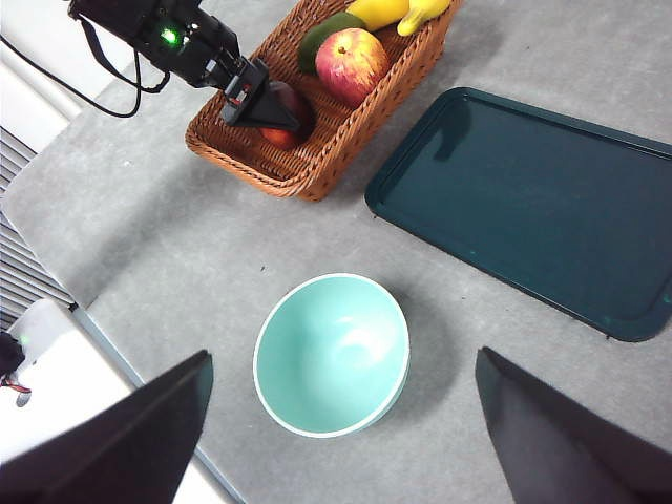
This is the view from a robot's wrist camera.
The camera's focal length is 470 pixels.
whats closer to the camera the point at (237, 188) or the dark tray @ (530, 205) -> The dark tray @ (530, 205).
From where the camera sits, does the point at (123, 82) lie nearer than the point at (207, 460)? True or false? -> False.
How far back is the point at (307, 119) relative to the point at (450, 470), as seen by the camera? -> 17.4 centimetres.
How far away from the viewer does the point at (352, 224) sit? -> 45.8 centimetres.
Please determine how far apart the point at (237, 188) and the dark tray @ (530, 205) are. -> 31.3 centimetres.
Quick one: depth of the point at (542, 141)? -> 42.4 centimetres.
